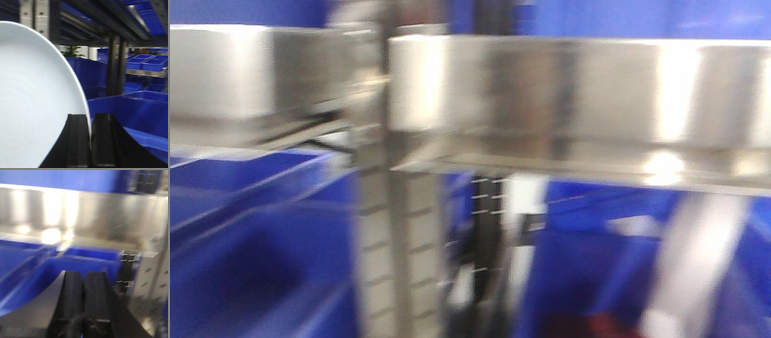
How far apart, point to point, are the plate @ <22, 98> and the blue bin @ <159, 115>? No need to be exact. Estimated: 63 cm.
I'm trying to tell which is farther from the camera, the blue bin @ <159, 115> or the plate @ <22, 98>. The blue bin.
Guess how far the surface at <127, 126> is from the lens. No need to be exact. Roughly 74 cm from the viewpoint.
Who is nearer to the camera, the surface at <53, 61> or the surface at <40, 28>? The surface at <53, 61>.
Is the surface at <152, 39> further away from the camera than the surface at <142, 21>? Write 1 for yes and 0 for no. 1
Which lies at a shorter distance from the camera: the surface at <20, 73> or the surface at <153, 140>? The nearer one is the surface at <20, 73>.
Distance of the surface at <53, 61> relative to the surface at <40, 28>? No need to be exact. Somewhere around 33 cm.
